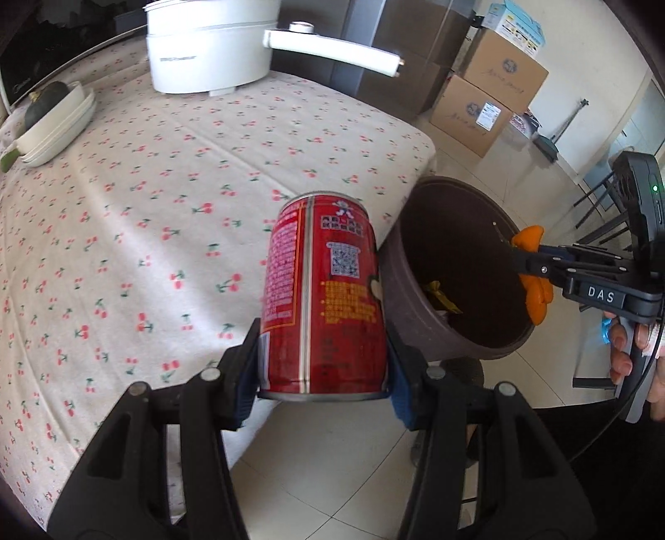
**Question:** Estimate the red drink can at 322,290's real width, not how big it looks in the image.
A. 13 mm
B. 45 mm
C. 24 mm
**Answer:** B

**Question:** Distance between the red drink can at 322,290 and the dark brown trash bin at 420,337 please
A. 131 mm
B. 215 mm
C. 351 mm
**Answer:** B

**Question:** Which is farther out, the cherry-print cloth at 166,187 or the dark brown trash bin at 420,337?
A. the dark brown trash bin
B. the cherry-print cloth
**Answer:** A

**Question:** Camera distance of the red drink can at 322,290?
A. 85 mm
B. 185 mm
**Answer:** A

